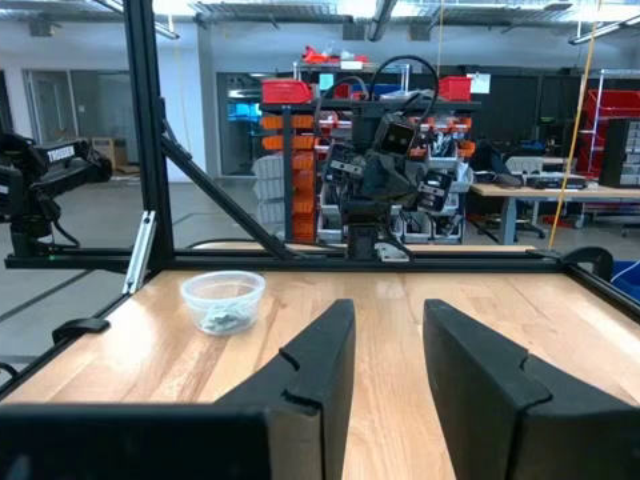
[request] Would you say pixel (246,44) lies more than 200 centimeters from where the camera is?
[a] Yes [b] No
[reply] [a]
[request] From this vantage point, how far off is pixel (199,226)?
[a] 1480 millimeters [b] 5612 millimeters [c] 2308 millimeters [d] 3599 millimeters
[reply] [d]
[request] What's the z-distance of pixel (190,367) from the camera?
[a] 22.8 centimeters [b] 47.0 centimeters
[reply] [b]
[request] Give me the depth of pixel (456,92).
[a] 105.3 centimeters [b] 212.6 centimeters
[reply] [b]
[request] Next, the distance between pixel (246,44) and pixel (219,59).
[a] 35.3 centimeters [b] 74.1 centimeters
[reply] [a]
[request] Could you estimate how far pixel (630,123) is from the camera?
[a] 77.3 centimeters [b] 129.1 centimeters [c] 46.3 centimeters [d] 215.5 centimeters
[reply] [d]
